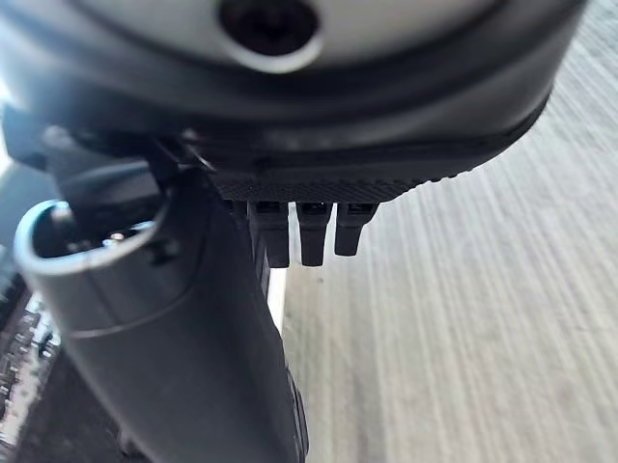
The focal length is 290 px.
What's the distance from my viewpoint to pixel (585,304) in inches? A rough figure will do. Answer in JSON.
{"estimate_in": 22}
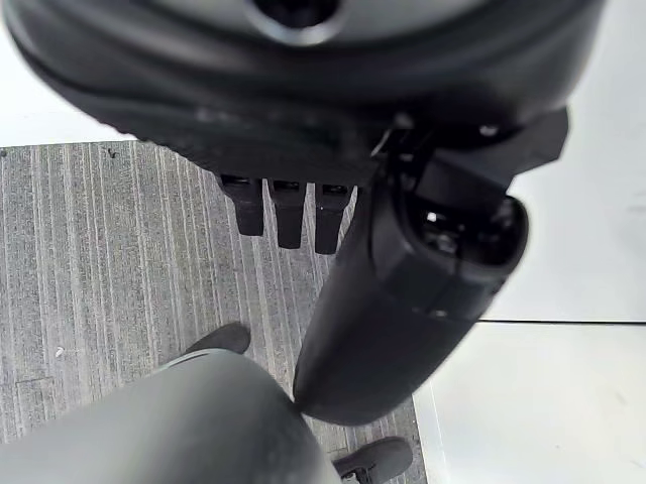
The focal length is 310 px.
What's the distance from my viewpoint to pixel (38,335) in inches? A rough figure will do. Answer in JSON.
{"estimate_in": 20}
